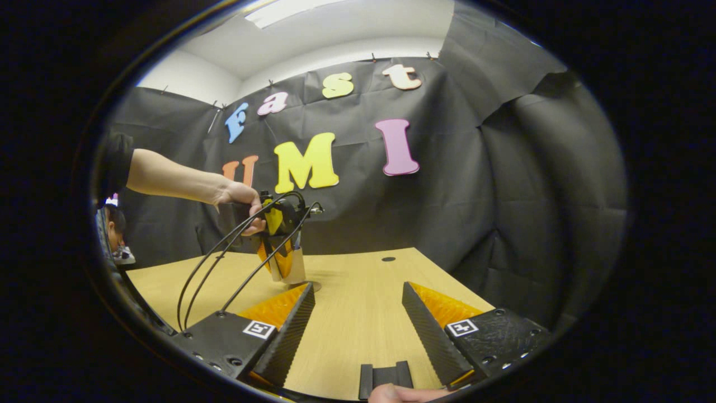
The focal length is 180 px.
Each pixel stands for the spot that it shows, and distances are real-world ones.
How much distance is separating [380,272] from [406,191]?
16.37 inches

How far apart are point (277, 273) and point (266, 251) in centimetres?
7.4

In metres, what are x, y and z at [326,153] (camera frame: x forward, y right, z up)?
(0.850, -0.166, 0.303)

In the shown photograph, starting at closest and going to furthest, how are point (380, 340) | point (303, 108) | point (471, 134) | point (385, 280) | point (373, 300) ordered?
point (380, 340) → point (373, 300) → point (385, 280) → point (471, 134) → point (303, 108)

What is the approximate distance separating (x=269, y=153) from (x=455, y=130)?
3.326ft

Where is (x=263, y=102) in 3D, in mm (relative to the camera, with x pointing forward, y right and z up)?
(952, -700, 859)

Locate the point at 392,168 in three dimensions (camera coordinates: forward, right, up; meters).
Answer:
(0.760, 0.140, 0.188)

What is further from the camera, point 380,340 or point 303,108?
point 303,108

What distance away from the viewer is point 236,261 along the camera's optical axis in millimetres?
676

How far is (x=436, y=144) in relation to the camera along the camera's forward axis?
737 mm

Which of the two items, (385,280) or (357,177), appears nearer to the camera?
(385,280)

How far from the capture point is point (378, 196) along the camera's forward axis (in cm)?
78.7

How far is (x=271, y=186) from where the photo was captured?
90.7cm

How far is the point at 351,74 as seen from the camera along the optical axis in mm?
843

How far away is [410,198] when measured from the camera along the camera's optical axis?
2.521ft

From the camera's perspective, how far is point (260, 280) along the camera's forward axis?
45.1cm

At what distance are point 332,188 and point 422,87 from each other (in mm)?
803

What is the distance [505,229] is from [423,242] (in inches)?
15.61

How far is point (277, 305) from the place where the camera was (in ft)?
0.326

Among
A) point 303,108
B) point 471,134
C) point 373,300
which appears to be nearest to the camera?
point 373,300

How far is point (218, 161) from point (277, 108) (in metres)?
0.620

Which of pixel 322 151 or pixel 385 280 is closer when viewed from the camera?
pixel 385 280

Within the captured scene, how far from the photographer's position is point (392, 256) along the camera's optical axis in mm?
691
